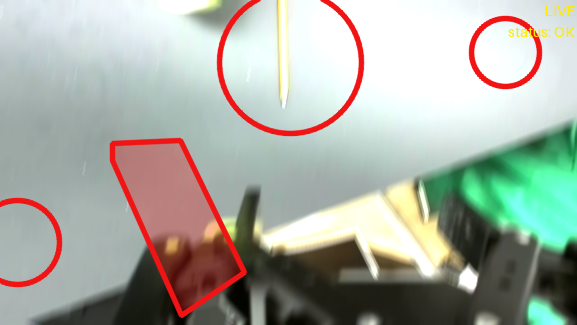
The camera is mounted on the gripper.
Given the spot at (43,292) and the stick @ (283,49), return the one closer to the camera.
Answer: Looks like the stick @ (283,49).
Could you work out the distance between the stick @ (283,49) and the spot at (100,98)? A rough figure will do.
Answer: My estimate is 0.23 m.
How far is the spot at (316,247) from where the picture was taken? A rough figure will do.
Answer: 1.40 m from the camera.
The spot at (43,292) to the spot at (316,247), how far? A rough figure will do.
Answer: It's about 1.03 m.
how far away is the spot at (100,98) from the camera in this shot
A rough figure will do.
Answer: Depth: 0.40 m.
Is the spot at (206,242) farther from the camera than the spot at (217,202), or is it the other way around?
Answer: I'd go with the spot at (217,202).
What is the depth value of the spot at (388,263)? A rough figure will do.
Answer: The camera is 1.51 m from the spot at (388,263).
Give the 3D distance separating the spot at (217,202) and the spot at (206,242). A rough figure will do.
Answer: Around 0.37 m, point to point.
